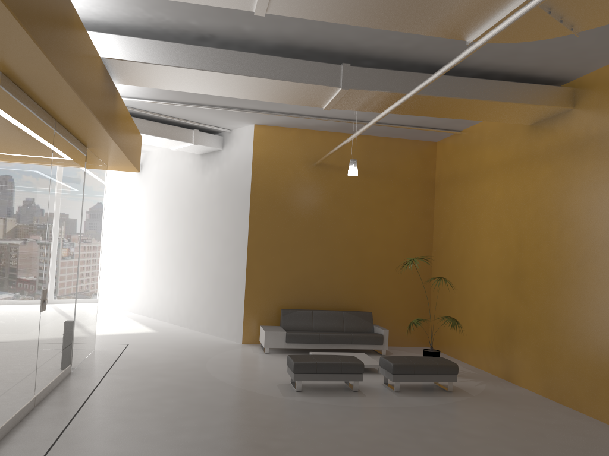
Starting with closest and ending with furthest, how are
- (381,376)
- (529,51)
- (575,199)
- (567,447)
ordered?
(567,447) < (529,51) < (575,199) < (381,376)

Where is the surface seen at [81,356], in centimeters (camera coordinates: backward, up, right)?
(-823, -201, -349)

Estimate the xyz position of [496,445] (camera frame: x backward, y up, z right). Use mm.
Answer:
(-5466, -2259, 1994)

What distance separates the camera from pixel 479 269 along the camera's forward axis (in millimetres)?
9571

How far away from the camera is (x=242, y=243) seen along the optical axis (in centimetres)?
1087

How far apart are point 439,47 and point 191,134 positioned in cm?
624

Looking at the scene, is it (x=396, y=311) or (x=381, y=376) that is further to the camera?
(x=396, y=311)

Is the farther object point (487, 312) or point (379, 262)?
point (379, 262)

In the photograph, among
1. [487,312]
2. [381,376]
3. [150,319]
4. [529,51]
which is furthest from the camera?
[150,319]

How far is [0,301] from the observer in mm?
4756

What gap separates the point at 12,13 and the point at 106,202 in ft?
46.7

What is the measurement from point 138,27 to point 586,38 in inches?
206

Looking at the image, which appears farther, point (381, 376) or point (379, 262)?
point (379, 262)

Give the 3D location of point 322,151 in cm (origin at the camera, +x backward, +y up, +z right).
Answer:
(-1113, 161, 37)

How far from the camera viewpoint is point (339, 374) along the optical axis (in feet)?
23.9

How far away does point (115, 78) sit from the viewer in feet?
22.5

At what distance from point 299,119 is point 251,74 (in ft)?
12.6

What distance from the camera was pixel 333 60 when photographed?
7080 millimetres

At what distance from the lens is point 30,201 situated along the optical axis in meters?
5.39

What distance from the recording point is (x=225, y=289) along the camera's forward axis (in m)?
11.2

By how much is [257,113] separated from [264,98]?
8.09 feet

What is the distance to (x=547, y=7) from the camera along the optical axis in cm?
453

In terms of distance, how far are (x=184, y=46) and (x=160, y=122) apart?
5071 mm
